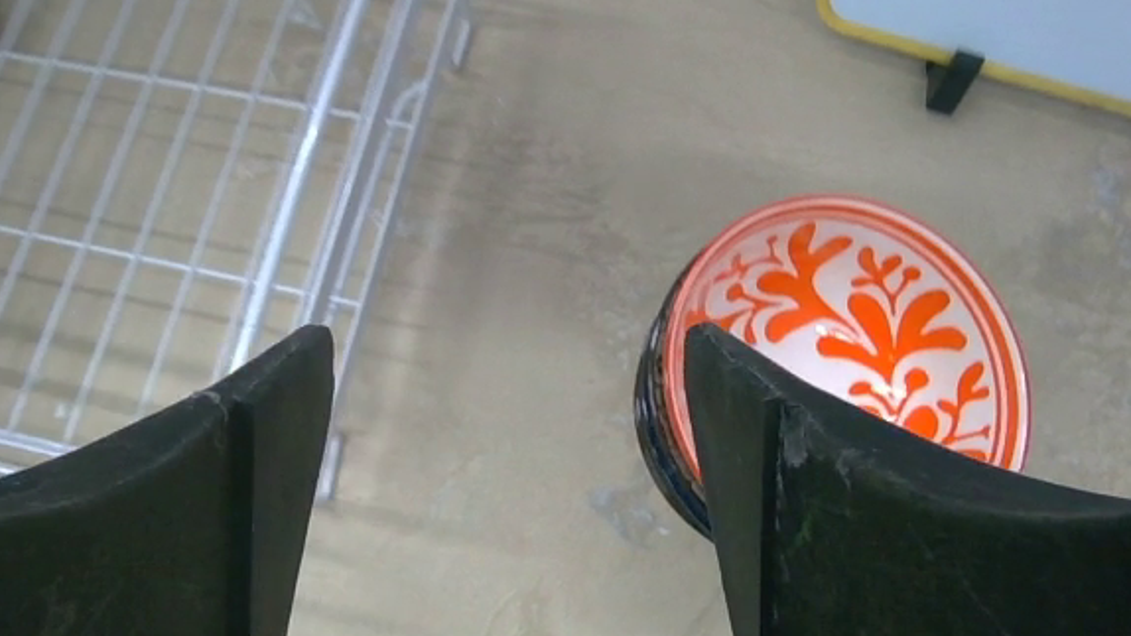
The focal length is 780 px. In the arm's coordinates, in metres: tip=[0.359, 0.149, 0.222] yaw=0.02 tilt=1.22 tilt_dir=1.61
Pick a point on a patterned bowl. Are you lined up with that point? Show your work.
Patterned bowl: pixel (836, 286)
Where the gripper would land if it went straight down: (541, 441)
Error right in the image ≈ 0.107 m
Error up in the image ≈ 0.043 m
Image right, in the arm's axes = (cos(yaw), sin(yaw)) = (cos(0.02), sin(0.02)) = (1.000, 0.020)
Image up, in the arm's axes = (-sin(yaw), cos(yaw)) = (-0.020, 1.000)
Move = error right · image right + error up · image up = 0.107 · (1.000, 0.020) + 0.043 · (-0.020, 1.000) = (0.106, 0.045) m
New position = tip + move = (0.359, 0.149) + (0.106, 0.045) = (0.465, 0.194) m
Distance to move = √(0.106² + 0.045²) = 0.115 m
Lined up (within 0.02 m)? 0.115 ≥ 0.02, so no
